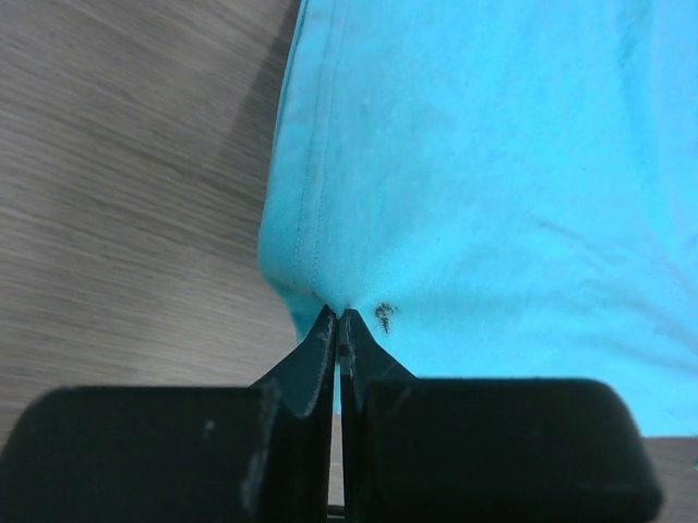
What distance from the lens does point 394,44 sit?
0.202 metres

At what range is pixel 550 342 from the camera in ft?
0.885

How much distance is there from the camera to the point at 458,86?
217 millimetres

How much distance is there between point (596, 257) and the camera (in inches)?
10.62

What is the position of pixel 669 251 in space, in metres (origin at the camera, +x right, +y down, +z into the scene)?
(0.218, -0.009, 0.289)

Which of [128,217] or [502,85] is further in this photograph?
[502,85]

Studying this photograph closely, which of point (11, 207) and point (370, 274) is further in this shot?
point (370, 274)

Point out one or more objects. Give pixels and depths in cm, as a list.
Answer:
- cloth [491,163]: 23.2 cm

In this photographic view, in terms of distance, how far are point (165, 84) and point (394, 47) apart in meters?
0.105

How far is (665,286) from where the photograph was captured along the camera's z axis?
29.4cm

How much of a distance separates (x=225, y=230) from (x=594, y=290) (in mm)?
231

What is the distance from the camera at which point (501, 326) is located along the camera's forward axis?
25.5cm

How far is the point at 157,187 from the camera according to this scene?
0.184 meters

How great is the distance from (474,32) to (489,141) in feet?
0.178

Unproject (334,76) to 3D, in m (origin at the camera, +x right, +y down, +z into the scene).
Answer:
(-0.007, -0.087, 0.198)

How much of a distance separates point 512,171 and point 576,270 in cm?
8.1

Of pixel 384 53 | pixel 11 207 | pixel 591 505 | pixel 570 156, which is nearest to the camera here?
pixel 591 505

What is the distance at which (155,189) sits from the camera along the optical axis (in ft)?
0.604
